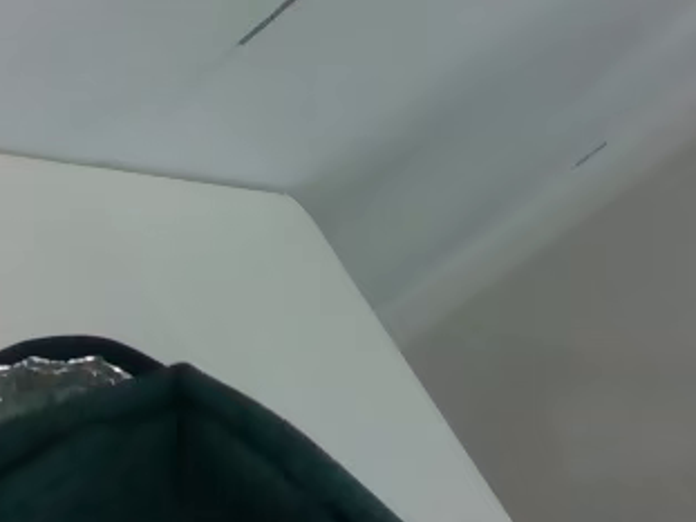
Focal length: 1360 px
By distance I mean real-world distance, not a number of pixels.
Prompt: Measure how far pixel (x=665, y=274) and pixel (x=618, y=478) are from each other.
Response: approx. 0.237 m

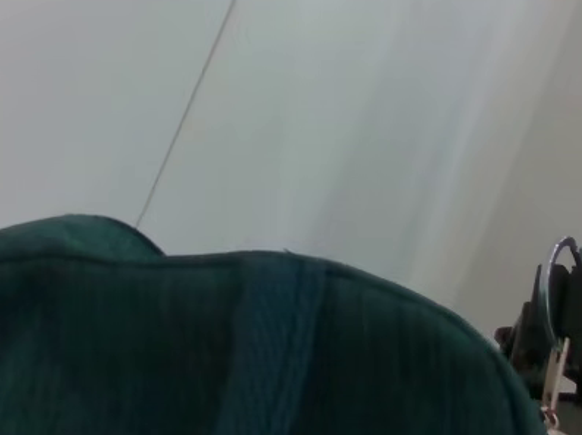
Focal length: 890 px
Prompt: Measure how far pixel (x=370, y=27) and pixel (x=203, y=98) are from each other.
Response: approx. 0.257 m

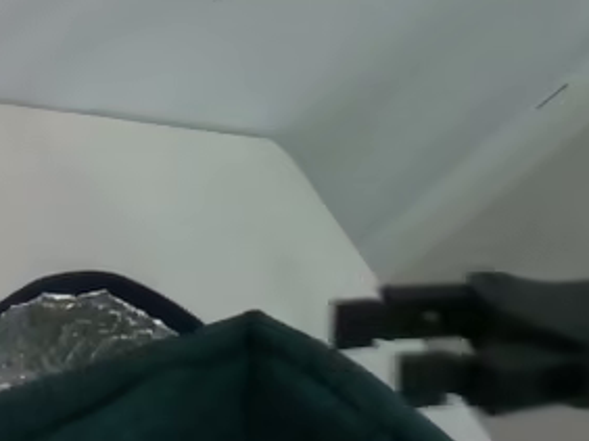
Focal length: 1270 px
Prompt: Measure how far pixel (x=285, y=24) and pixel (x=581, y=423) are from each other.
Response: approx. 0.951 m

